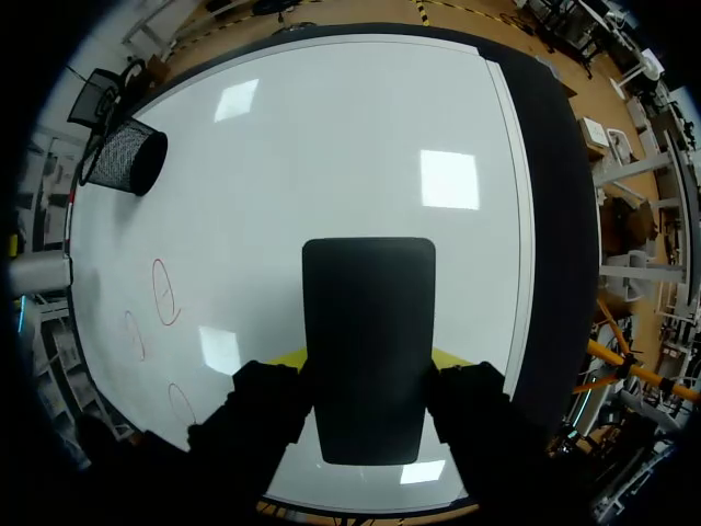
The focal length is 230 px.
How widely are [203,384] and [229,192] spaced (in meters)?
0.194

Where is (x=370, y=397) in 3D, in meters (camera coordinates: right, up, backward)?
(0.003, -0.055, -0.084)

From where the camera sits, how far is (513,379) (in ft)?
0.528

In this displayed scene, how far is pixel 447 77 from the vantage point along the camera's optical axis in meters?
0.153

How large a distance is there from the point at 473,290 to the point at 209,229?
0.222 metres

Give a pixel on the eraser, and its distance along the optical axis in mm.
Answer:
(369, 341), 83 mm

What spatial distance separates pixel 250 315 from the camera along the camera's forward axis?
0.547 feet

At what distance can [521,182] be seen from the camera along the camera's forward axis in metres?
0.155

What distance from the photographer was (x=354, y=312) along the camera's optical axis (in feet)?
0.272

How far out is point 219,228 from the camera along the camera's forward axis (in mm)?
165

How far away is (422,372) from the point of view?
0.085 m

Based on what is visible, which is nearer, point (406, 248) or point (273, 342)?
point (406, 248)

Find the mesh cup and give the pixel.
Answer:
(126, 157)

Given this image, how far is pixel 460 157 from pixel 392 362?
0.510 feet

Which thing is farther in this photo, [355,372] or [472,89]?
[472,89]

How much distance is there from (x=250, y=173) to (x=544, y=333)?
29.8 cm

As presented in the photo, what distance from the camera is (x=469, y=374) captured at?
77mm

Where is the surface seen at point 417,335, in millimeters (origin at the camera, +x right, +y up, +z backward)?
(21, -28, -84)
